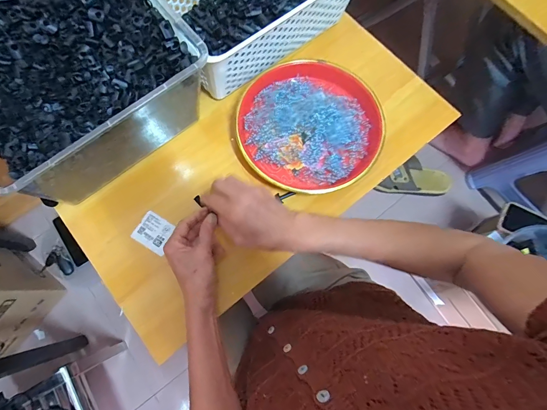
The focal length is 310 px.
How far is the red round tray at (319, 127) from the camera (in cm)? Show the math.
Edge pixels: (236, 127), (384, 127)
Actual size ≈ 23.4 cm
Size in the image = 384 - 236 = 148 px
Distance from the camera = focal length × actual size / size in the image = 310 × 23.4 / 148 = 49.0 cm
